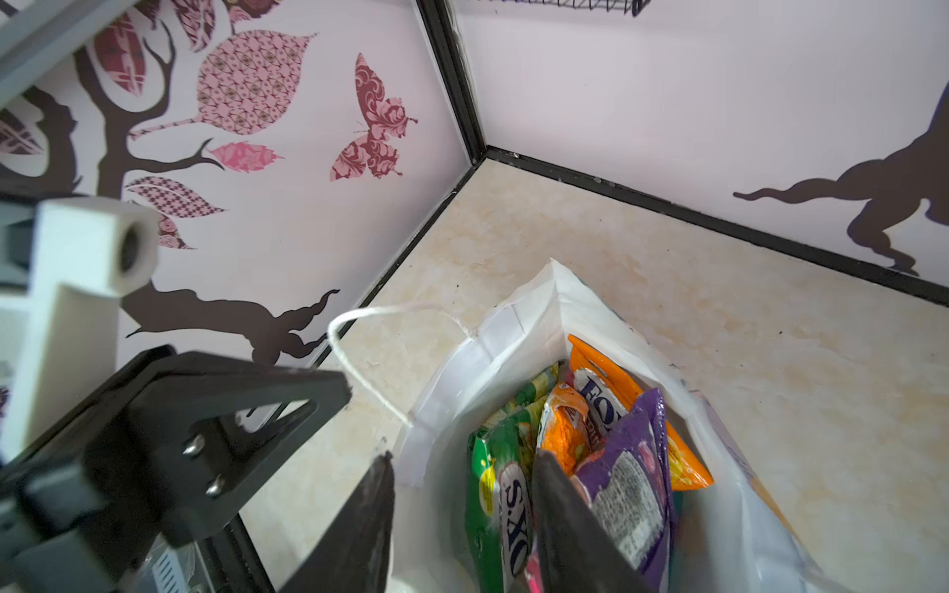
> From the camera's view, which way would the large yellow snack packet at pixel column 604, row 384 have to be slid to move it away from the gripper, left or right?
right
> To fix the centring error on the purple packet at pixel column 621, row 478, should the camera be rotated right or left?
right
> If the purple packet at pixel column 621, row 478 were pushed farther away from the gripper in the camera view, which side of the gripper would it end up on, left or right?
right
